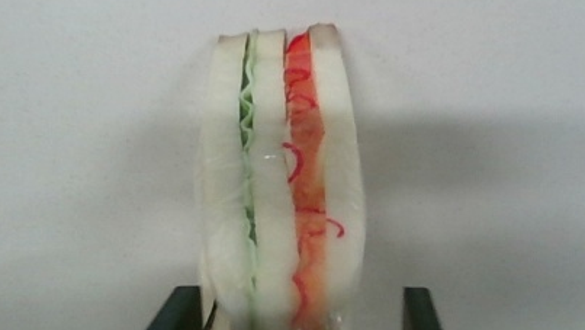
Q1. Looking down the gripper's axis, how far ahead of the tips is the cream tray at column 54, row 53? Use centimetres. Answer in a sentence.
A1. Along the tool axis, the cream tray at column 54, row 53 sits beyond the tool tip by 6.2 cm.

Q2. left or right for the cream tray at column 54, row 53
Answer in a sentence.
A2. With the gripper as reference, the cream tray at column 54, row 53 sits to the left.

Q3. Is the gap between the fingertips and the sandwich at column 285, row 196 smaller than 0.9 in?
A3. No

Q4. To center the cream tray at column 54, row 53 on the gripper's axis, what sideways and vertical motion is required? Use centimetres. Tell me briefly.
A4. It's 9.8 cm left and 7.3 cm up.

